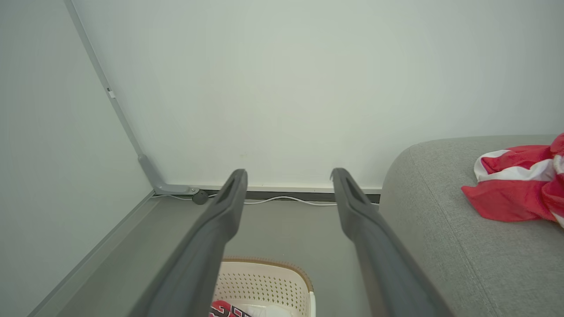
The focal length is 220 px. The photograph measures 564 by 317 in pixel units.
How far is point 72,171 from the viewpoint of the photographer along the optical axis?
0.578 meters

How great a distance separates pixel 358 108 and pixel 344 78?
0.091 metres

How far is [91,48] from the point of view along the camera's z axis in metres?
0.628

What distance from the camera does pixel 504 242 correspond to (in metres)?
0.227

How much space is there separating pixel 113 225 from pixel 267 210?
0.496 meters

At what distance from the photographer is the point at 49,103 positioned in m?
0.529

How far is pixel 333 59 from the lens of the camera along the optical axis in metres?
0.540

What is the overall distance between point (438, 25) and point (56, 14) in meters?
0.942

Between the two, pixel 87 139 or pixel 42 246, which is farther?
pixel 87 139

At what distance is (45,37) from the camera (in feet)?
1.691

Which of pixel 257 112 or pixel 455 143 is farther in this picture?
pixel 257 112

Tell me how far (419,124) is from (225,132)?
0.568 m

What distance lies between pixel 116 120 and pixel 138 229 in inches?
15.11

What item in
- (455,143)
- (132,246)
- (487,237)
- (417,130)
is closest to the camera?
(487,237)

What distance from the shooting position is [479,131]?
55.1 centimetres

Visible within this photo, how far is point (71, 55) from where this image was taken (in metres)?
0.577

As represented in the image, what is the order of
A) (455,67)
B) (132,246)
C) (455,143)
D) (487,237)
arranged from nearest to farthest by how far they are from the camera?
(487,237)
(455,143)
(455,67)
(132,246)

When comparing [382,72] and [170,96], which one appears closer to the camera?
[382,72]

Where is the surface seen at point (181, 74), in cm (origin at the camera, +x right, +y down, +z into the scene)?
(-29.2, -24.3, 63.4)

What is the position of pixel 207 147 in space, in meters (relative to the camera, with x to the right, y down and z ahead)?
(-0.256, -0.034, 0.756)

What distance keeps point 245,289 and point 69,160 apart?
1.905 ft

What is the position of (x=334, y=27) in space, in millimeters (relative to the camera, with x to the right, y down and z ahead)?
(123, -304, 503)

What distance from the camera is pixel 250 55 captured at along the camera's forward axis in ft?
1.876
